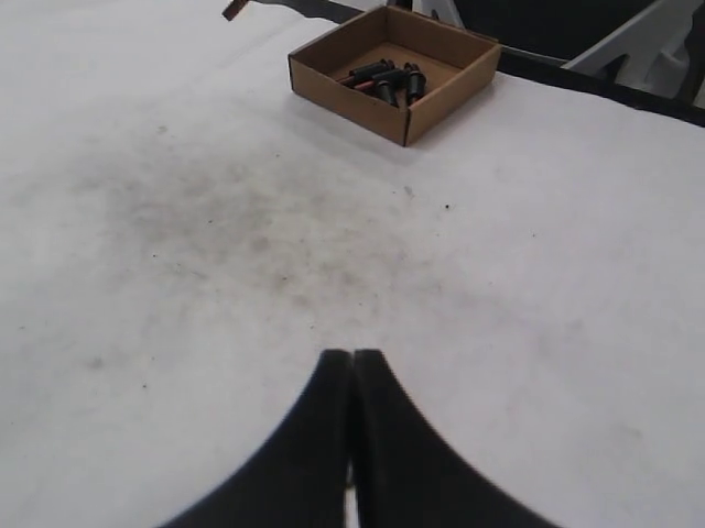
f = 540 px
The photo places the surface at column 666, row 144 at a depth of nineteen inches.
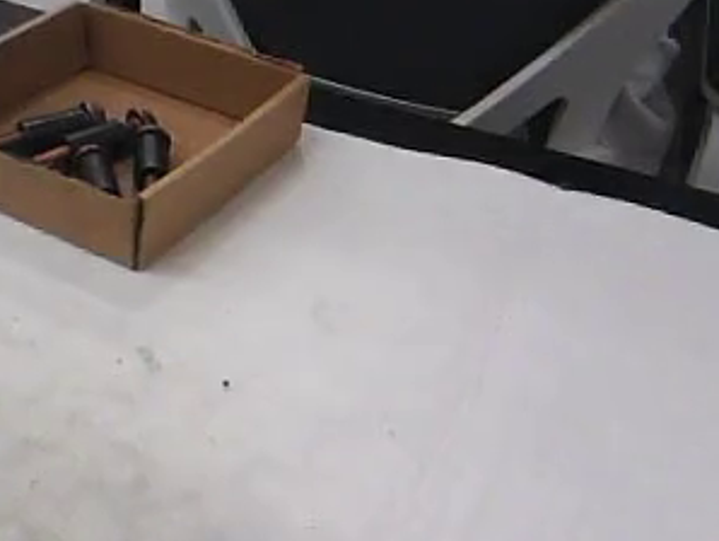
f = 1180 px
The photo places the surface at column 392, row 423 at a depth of nineteen inches.
